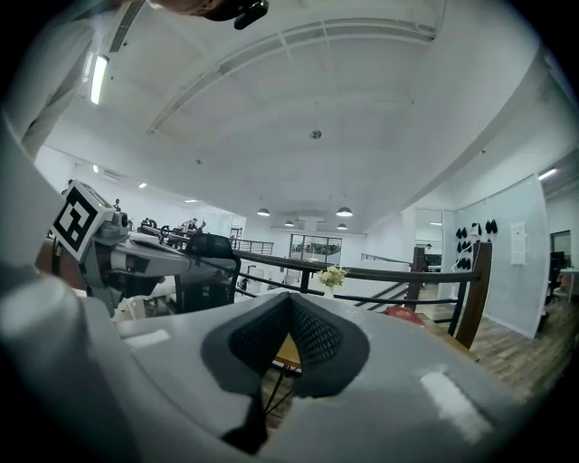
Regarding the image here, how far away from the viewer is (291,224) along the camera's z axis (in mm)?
6670

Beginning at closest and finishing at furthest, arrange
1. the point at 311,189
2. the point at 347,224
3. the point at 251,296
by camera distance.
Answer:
1. the point at 251,296
2. the point at 311,189
3. the point at 347,224

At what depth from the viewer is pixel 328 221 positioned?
6415 millimetres

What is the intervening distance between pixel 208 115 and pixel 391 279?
12.678ft

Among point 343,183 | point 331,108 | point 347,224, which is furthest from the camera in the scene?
point 347,224

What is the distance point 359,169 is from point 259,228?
15.905 ft

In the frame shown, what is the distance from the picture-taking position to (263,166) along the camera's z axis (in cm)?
391.8

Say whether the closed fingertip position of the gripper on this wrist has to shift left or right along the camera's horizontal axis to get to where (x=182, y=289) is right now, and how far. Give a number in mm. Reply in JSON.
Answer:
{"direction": "left", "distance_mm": 749}

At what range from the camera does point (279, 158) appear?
139.08 inches

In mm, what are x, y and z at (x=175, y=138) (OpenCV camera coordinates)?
(-2961, -2323, 2580)

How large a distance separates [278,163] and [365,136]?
2.354 m

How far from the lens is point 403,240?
8.817ft

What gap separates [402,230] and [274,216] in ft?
17.161

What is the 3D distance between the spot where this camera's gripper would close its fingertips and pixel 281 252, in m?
6.747

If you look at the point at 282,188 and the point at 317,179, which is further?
the point at 282,188

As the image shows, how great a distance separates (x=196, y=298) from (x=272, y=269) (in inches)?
227.96

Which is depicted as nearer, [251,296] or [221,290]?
[221,290]

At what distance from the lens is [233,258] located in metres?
1.061

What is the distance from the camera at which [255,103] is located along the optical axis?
6.432 ft

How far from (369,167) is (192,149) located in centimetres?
487.8

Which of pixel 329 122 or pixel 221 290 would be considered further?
pixel 329 122

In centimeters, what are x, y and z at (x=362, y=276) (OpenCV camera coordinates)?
(53.7, 35.9, 90.8)

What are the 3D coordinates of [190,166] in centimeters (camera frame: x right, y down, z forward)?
(-292.1, -179.7, 333.3)

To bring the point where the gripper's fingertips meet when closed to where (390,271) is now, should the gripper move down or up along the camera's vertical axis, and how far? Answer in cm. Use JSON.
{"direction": "down", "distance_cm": 27.6}

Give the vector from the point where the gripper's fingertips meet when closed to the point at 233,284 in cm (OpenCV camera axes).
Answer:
(-44.0, 40.5, 90.4)

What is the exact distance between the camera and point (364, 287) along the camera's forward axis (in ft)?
6.934

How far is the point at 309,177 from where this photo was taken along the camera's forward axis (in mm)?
4224
